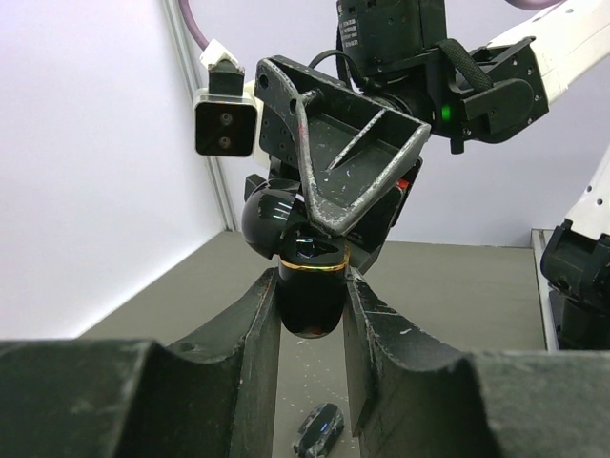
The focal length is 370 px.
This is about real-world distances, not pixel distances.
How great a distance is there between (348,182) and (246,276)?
2.041 feet

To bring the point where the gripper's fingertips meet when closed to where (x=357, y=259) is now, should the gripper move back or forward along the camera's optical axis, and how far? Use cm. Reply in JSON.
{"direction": "forward", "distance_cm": 5.5}

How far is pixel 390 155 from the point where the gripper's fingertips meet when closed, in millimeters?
70

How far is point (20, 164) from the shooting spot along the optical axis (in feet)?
1.909

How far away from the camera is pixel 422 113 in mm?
268

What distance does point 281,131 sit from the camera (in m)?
0.231

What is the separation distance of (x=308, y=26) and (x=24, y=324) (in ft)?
2.403

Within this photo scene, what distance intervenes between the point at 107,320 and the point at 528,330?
2.274ft

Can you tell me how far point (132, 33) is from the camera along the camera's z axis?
0.748 m

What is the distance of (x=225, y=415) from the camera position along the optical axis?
0.057 metres

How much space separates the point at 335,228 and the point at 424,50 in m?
0.189

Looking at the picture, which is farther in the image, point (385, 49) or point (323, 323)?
point (385, 49)

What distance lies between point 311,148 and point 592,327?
16.72 inches

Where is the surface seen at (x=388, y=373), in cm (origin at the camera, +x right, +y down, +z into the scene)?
(1.2, 2.1, 5.5)

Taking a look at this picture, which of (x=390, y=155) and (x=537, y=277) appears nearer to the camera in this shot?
(x=390, y=155)

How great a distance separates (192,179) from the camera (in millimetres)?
915

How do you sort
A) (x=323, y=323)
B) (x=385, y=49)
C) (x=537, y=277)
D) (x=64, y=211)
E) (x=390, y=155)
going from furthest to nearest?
(x=64, y=211), (x=537, y=277), (x=385, y=49), (x=390, y=155), (x=323, y=323)

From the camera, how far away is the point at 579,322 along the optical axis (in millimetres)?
422

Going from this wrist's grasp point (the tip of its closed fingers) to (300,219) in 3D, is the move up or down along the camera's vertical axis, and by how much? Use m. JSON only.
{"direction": "up", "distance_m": 0.023}

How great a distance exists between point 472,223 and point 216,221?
0.630m

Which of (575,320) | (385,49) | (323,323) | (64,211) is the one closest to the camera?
(323,323)

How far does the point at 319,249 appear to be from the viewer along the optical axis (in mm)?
126

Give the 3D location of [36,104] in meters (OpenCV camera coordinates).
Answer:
(-0.445, -0.203, 0.598)

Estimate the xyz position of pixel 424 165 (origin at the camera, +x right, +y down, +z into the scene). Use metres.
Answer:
(0.231, -0.129, 0.748)

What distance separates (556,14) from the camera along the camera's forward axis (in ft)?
0.929

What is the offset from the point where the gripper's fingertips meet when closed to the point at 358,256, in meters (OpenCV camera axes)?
(0.026, -0.004, 0.058)

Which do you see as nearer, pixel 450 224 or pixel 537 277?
pixel 537 277
